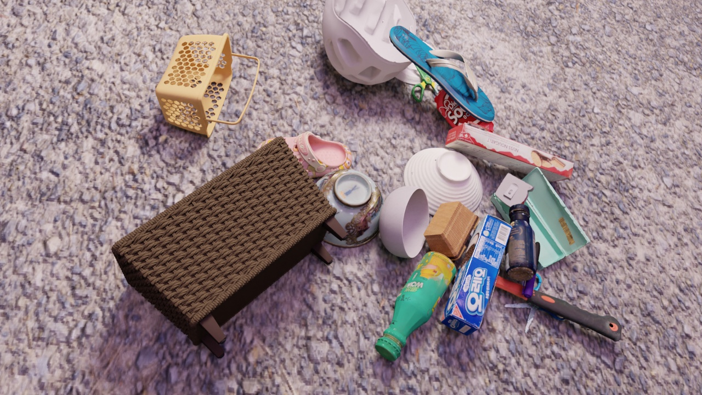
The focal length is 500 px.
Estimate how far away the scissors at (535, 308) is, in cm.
97.5
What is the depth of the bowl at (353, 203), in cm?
96.2
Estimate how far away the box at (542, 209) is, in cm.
103.6
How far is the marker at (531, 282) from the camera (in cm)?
96.7
